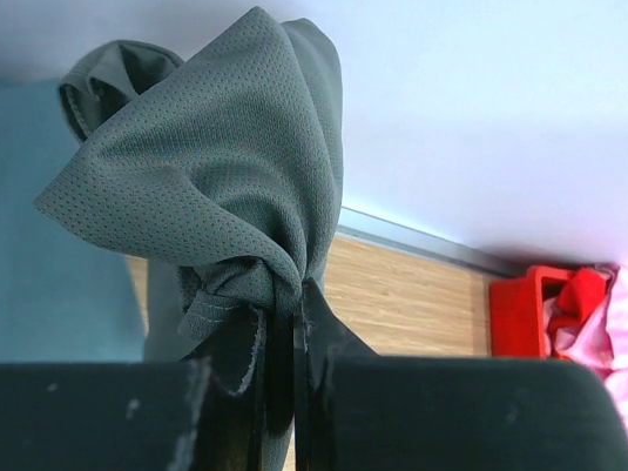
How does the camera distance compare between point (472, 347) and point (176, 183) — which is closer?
point (176, 183)

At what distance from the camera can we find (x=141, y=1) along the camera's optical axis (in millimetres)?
224

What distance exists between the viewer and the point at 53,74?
29.7 centimetres

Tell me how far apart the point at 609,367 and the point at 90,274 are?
65.9 centimetres

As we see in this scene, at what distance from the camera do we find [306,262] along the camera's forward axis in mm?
119

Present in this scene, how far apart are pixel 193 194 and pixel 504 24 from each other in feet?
0.64

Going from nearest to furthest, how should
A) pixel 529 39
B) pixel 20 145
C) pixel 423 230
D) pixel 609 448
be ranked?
pixel 609 448
pixel 529 39
pixel 20 145
pixel 423 230

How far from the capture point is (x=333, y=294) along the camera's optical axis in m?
0.49

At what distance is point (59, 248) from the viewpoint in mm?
297

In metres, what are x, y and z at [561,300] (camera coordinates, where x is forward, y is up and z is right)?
(0.659, -0.091, 0.347)

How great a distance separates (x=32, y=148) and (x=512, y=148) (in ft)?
1.11

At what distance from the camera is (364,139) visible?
0.35 m

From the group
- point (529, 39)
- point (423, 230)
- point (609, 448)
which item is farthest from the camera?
point (423, 230)

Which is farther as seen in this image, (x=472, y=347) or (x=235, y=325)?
(x=472, y=347)

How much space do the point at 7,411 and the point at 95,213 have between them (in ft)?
0.21

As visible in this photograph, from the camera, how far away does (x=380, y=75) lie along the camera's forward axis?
27.0 centimetres

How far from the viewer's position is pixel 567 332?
25.67 inches

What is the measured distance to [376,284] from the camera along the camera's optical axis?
0.53 meters

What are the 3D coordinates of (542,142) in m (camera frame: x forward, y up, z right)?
(0.336, 0.067, 0.165)

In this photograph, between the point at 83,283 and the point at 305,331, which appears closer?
the point at 305,331

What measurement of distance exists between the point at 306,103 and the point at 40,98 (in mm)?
269

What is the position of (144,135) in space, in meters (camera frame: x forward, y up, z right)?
(0.094, 0.021, -0.035)

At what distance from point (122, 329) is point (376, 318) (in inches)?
11.47
